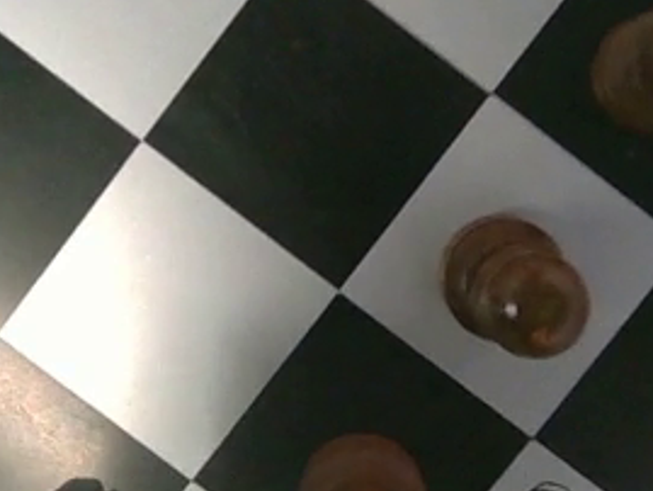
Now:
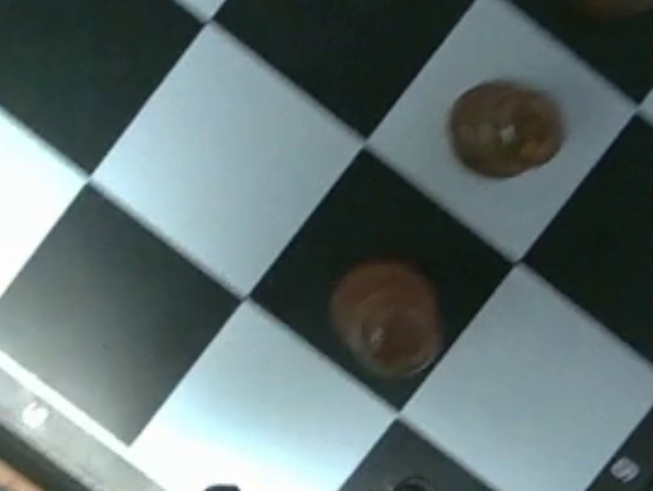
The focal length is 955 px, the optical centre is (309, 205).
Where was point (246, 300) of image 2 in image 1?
[192, 483]
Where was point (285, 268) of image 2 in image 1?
[240, 443]
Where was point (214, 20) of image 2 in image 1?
[149, 138]
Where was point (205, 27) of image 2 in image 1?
[137, 147]
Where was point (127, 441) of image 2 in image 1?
out of view
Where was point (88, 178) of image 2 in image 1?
out of view
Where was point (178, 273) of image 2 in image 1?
[108, 450]
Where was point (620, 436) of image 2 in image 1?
out of view
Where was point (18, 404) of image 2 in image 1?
out of view
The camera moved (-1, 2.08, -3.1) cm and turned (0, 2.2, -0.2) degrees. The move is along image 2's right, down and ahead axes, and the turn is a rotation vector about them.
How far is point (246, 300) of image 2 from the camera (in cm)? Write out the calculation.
Same point in image 1: (192, 483)
Lens distortion: small
Corrected for the turn = (192, 483) rotated by (0, -2.2, 0.2) degrees = (154, 484)
Shift in y = 484 - 300 = 184 px
Pixels from centre = 484 - 205 = 279 px
Depth = (focal length · move down - pixels from centre · move ahead) / shift = (955 · 2.08 - 279 · (-3.1)) / 184 = (1986.4 - (-864.9)) / 184 = 2851.3 / 184 = 15.5 cm
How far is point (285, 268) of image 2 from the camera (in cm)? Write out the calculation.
Same point in image 1: (240, 443)
Lens distortion: small
Corrected for the turn = (240, 443) rotated by (0, -2.2, 0.2) degrees = (202, 444)
Shift in y = 444 - 268 = 176 px
Pixels from centre = 444 - 205 = 239 px
Depth = (focal length · move down - pixels from centre · move ahead) / shift = (955 · 2.08 - 239 · (-3.1)) / 176 = (1986.4 - (-740.9)) / 176 = 2727.3 / 176 = 15.5 cm
